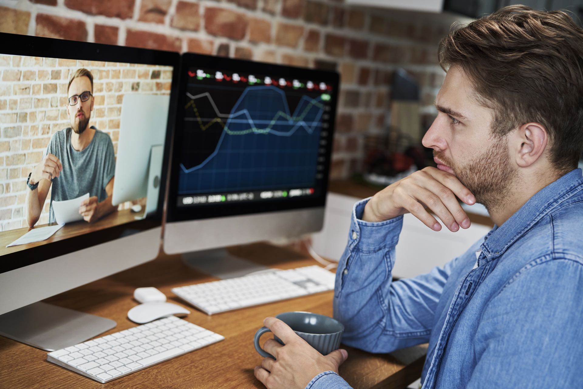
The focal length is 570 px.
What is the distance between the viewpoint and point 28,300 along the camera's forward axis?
94 centimetres

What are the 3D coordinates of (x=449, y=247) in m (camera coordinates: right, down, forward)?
(0.55, 0.18, 1.99)

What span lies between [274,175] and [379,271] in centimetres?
45

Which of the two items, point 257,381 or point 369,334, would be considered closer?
point 257,381

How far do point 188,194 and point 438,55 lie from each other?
625 millimetres

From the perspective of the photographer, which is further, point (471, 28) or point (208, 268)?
point (208, 268)

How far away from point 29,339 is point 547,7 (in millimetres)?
2134

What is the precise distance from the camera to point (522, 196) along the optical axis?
93 cm

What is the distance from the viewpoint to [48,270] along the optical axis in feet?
3.19

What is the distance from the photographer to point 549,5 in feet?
7.30

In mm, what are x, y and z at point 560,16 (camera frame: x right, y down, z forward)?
(456, -302, 968)

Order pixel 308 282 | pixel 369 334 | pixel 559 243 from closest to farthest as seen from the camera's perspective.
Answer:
pixel 559 243 → pixel 369 334 → pixel 308 282

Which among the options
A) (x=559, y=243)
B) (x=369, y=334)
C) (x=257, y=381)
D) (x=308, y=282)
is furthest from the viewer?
(x=308, y=282)

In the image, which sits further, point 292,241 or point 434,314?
point 292,241

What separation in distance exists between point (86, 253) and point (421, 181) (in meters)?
0.65

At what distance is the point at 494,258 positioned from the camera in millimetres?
923

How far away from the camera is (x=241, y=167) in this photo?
1.42 m

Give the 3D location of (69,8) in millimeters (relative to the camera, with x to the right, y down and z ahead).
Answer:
(-496, -416, 1273)

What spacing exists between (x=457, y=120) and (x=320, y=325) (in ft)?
1.44

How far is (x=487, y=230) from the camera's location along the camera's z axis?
6.16 ft

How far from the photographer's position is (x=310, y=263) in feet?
5.36

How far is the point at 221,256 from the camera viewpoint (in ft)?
5.17

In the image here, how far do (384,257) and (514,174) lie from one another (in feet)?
1.12
